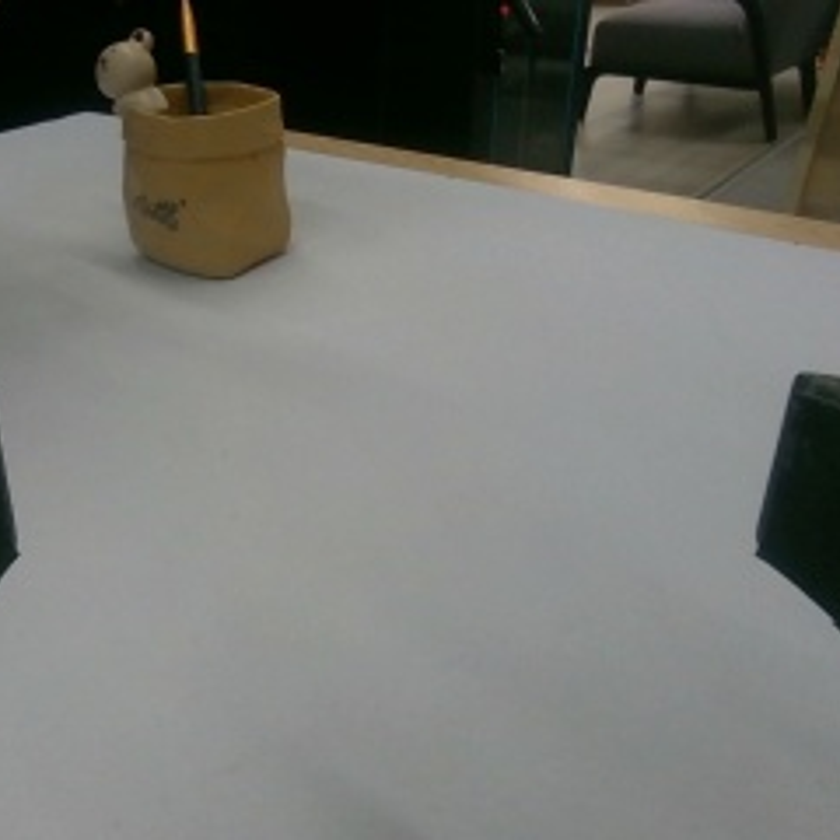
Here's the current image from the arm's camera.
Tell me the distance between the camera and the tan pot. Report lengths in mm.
340 mm
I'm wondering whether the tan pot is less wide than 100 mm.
yes
